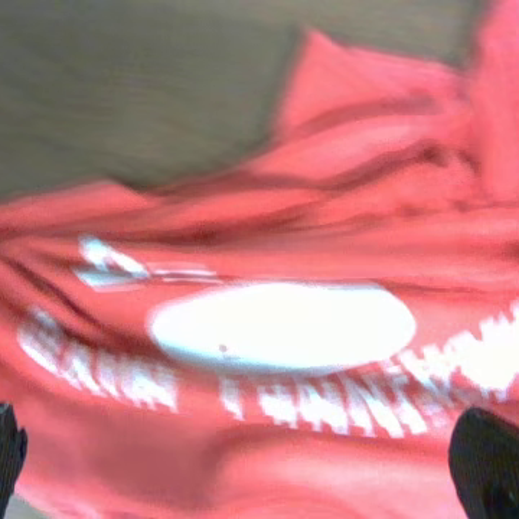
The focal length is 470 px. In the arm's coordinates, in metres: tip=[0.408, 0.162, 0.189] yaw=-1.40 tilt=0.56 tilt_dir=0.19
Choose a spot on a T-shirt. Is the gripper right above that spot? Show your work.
T-shirt: at (241, 329)
Spot straight below the gripper: (240, 357)
Offset right in the image ~ 0.000 m
Offset up in the image ~ 0.016 m
Image right, in the arm's axes = (cos(yaw), sin(yaw)) = (cos(-1.40), sin(-1.40)) = (0.170, -0.985)
Image up, in the arm's axes = (-sin(yaw), cos(yaw)) = (0.985, 0.170)
Move = offset right * image right + offset up * image up = 0.000 * (0.170, -0.985) + 0.016 * (0.985, 0.170) = (0.016, 0.003) m
Goal = tip + move = (0.408, 0.162) + (0.016, 0.003) = (0.424, 0.165) m
Length of the move = sqrt(0.016**2 + 0.003**2) = 0.016 m
Lined up (within 0.02 m)? 0.016 < 0.02, so yes
